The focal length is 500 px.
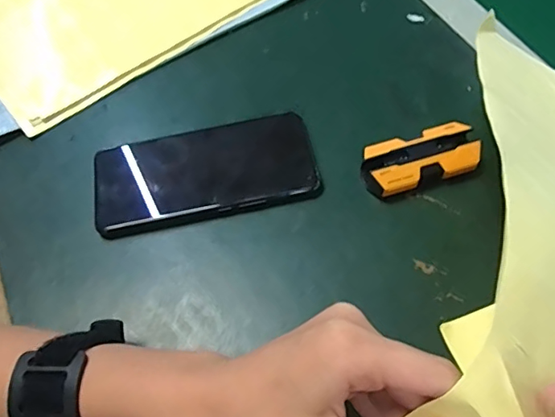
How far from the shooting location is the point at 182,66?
16.52 inches

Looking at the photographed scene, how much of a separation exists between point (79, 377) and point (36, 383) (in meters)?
0.021

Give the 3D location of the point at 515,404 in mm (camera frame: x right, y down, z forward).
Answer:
(88, 73, 185)

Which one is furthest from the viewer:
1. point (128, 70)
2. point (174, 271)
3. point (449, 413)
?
point (128, 70)

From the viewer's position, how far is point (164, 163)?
358 millimetres

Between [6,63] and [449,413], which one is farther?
[6,63]

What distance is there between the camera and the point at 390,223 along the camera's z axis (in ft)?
1.101

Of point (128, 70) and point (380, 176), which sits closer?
point (380, 176)

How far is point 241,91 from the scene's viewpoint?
1.312 feet

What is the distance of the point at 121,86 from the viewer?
41.3 centimetres

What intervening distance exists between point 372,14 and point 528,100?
0.184m

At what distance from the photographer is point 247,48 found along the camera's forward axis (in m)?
0.430

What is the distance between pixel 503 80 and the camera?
30.3 cm

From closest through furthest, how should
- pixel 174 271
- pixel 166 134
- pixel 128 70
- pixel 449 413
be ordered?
pixel 449 413 < pixel 174 271 < pixel 166 134 < pixel 128 70

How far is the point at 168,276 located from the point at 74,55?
0.225 m

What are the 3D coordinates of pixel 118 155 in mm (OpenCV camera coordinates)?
(-117, -39, 366)

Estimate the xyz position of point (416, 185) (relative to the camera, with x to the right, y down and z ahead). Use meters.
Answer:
(0.093, -0.015, 0.335)

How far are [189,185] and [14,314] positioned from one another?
137 millimetres

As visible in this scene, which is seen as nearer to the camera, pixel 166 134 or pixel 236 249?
pixel 236 249

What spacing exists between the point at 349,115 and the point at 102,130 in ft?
0.629

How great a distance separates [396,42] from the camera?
1.390 ft

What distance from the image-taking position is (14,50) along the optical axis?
42.3 centimetres

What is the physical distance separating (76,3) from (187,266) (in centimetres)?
27.6
